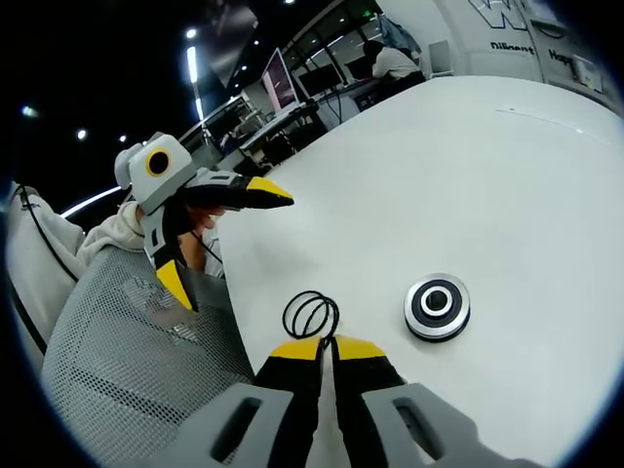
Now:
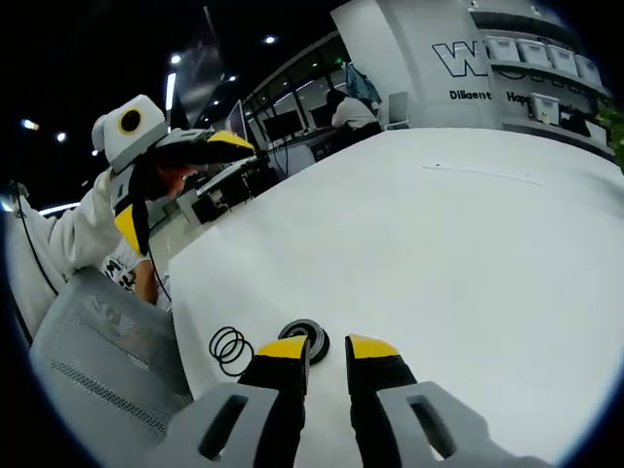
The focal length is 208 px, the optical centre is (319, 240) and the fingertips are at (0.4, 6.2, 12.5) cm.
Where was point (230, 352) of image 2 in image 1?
[315, 323]
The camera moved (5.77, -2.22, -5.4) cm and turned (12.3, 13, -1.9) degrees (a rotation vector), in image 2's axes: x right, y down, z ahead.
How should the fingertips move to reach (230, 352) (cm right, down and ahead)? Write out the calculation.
Same point in image 1: (315, 323)
Lens distortion: too large to triangulate
Depth by eye ≈ 18.2 cm
Right of the camera ≈ -9.5 cm
Down from the camera ≈ 11.9 cm
Offset = (right, down, depth) - fingertips = (-9.5, 11.9, 18.2) - (0.4, 6.2, 12.5) = (-9.9, 5.7, 5.7) cm
Is that point where the fingertips would close? no
